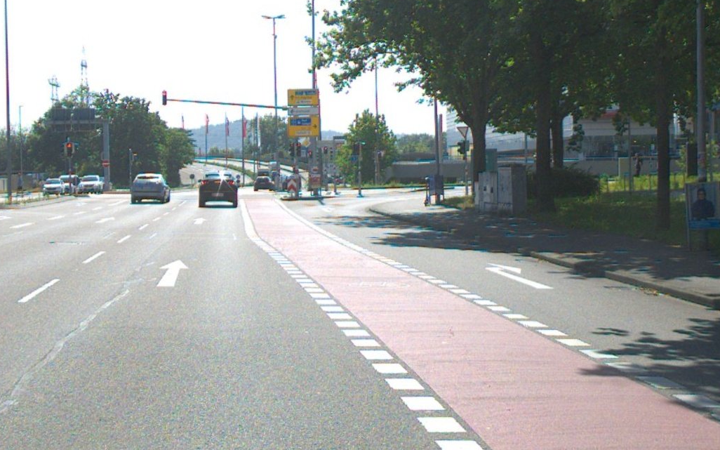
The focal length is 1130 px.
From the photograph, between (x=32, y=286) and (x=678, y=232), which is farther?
(x=678, y=232)

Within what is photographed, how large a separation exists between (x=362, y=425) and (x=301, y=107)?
207 ft

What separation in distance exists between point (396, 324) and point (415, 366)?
2.53m

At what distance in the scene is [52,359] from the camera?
30.7 ft

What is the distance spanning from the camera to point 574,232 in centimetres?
2847

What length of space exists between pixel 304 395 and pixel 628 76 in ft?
86.3

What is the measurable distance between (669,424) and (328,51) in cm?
3755

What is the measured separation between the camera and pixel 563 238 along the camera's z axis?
26.0 m

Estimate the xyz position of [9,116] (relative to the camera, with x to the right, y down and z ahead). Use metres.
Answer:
(-15.64, -4.58, 49.88)

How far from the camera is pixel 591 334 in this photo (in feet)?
37.5

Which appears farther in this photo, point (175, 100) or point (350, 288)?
point (175, 100)

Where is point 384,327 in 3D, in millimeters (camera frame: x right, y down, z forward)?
(243, 1000, 11708)

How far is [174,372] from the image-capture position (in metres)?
8.98

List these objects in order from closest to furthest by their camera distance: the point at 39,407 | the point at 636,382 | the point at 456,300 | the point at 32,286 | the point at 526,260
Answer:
the point at 39,407 < the point at 636,382 < the point at 456,300 < the point at 32,286 < the point at 526,260

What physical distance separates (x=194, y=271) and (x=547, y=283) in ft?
18.2

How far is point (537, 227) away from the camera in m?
30.7

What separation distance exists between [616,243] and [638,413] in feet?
55.6

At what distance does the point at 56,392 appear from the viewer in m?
8.08

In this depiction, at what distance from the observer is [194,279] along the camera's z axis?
55.5 feet

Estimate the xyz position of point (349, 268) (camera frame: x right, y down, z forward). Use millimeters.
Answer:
(-189, 693, 18964)

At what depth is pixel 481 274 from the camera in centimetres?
1822

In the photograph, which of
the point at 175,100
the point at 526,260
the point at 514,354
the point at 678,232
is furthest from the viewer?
the point at 175,100

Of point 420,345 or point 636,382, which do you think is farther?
point 420,345
